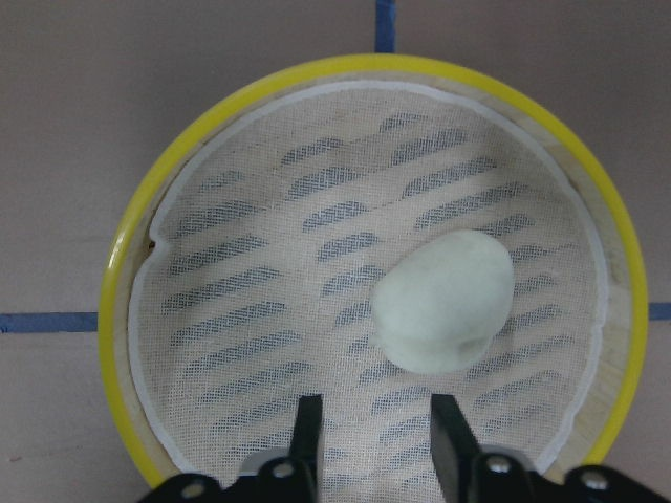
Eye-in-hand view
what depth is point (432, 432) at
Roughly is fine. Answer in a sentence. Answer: Point (432, 432) lies at roughly 16 centimetres from the camera.
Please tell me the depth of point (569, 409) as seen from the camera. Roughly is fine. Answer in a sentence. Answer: Point (569, 409) lies at roughly 24 centimetres from the camera.
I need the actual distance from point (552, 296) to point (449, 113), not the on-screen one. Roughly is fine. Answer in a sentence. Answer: A string stretched from point (552, 296) to point (449, 113) would measure 10 centimetres.
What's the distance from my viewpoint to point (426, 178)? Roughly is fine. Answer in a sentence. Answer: From the lens, point (426, 178) is about 23 centimetres away.
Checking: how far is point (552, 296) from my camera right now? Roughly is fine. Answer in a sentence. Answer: The distance from the camera to point (552, 296) comes out to 24 centimetres.
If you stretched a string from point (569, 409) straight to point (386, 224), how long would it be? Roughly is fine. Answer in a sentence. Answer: The distance separating point (569, 409) and point (386, 224) is roughly 13 centimetres.
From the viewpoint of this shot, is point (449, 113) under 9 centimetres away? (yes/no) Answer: No
